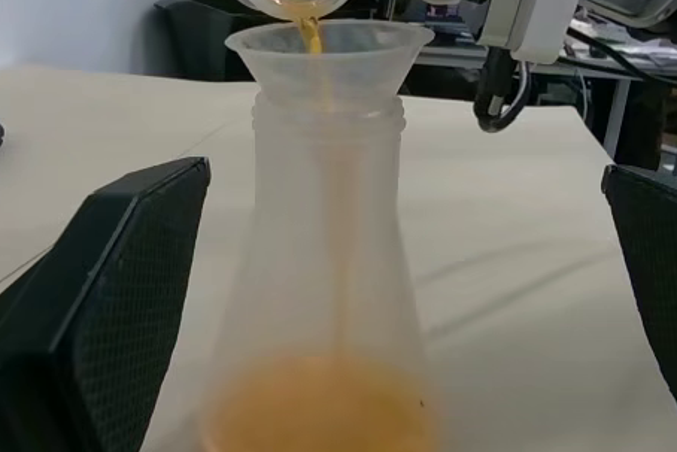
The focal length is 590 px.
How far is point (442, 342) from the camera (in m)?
0.270
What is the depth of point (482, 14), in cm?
21.0
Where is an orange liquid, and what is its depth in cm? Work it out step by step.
Location: (306, 428)
Edges: (203, 428), (431, 428)
Apparent size = 431 − 203 = 228 px
Actual size ≈ 8.4 cm
Distance from the camera = focal length × actual size ÷ apparent size = 590 × 8.4 ÷ 228 = 21.7 cm
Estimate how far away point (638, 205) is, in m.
0.090
